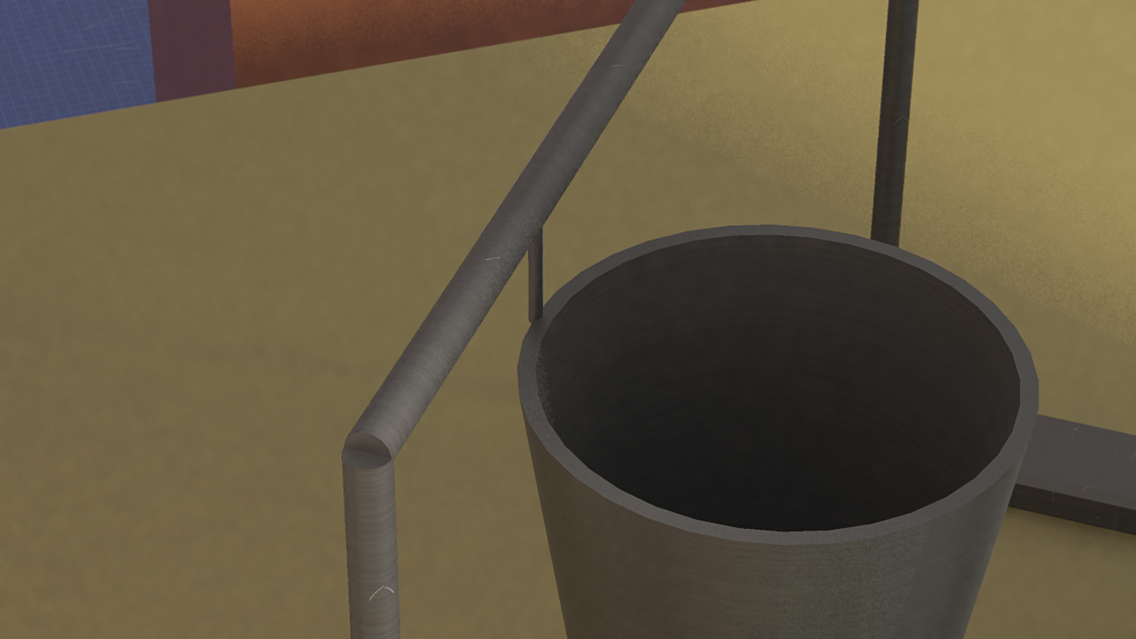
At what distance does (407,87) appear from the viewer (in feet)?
3.26

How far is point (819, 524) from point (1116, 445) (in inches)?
11.29

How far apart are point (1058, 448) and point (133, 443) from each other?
247 millimetres

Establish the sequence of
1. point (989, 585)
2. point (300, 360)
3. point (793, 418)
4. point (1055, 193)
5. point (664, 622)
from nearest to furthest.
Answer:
point (664, 622) < point (793, 418) < point (989, 585) < point (300, 360) < point (1055, 193)

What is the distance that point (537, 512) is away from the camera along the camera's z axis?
2.710 feet

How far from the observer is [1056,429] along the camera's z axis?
2.742 feet

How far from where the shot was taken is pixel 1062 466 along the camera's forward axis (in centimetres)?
82.4

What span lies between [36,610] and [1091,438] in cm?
27.9

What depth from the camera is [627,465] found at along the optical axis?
1.798ft

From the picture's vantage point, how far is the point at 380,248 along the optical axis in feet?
3.02

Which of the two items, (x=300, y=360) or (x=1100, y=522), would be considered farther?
(x=300, y=360)

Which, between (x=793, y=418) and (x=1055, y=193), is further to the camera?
(x=1055, y=193)

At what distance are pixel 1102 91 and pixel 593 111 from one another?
50.3 centimetres

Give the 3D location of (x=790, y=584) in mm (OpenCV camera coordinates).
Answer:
(34, 40, 480)

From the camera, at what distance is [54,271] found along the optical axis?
912 millimetres

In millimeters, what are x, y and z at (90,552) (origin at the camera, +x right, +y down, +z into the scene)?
(-124, 60, 813)

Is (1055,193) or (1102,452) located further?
(1055,193)

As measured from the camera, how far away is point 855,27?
102.2 cm

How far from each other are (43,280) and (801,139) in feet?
0.78

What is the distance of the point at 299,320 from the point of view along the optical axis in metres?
0.89

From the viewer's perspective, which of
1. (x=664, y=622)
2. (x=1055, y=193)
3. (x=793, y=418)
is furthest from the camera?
(x=1055, y=193)

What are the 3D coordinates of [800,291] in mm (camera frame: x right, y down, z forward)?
(40, -5, 542)

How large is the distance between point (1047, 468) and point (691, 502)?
0.28 metres
